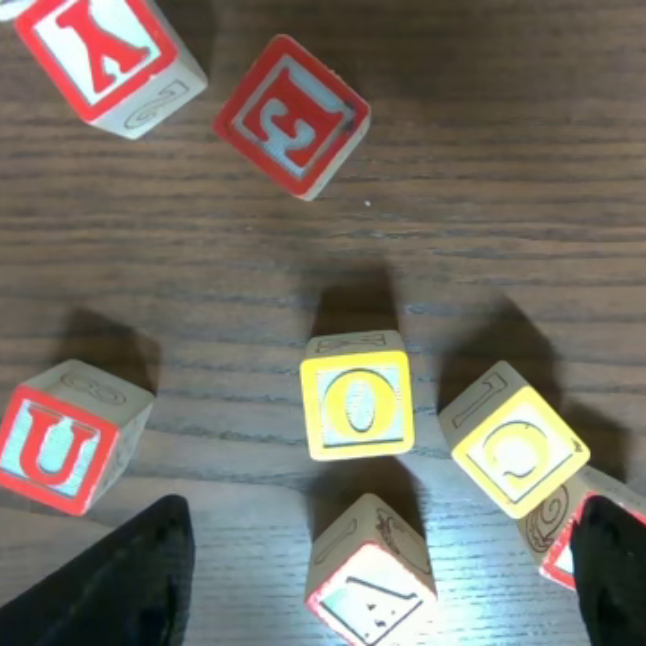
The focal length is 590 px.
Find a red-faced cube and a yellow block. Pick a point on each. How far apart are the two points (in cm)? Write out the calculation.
Red-faced cube: at (78, 413), depth ≈ 15.7 cm
Yellow block: at (352, 368), depth ≈ 15.8 cm
Offset in the image plane ≈ 7.5 cm
Depth offset = 15.8 − 15.7 = 0.1 cm
Distance = √(offset in the image plane² + depth offset²) = √(7.5² + 0.1²) = 7.5 cm
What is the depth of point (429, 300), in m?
0.186
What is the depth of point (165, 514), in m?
0.087
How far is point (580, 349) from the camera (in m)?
0.190
